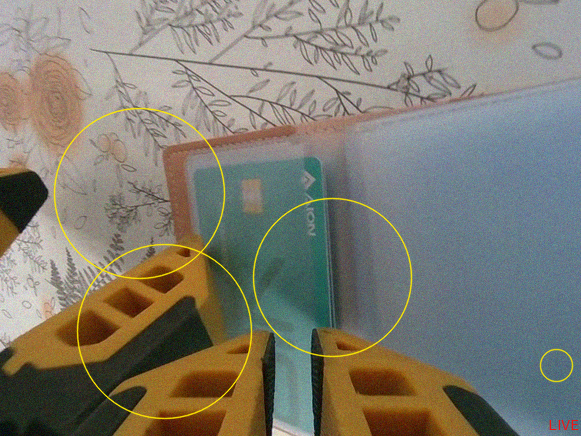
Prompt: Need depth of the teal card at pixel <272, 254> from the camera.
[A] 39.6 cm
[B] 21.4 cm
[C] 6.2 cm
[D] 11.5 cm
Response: [D] 11.5 cm

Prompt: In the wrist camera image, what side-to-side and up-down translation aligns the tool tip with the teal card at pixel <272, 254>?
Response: Left by 0.7 cm; up by 1.0 cm.

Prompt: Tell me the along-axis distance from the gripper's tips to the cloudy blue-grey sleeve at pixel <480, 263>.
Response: 0.6 cm.

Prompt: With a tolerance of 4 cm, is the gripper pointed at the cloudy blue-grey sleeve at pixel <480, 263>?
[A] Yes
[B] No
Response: [B] No

